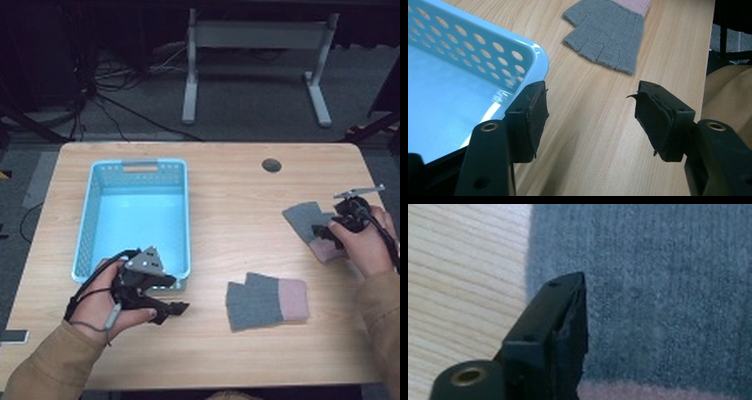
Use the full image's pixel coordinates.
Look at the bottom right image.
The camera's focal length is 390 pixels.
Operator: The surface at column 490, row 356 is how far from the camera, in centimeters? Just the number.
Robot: 13.5
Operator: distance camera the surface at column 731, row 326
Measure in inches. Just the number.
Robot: 4.1
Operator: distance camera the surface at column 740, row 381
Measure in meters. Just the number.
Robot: 0.097
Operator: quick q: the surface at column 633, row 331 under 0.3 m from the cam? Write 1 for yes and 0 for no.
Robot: 1
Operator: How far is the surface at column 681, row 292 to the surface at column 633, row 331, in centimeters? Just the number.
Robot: 2.2
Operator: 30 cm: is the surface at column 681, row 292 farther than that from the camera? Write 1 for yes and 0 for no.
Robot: 0
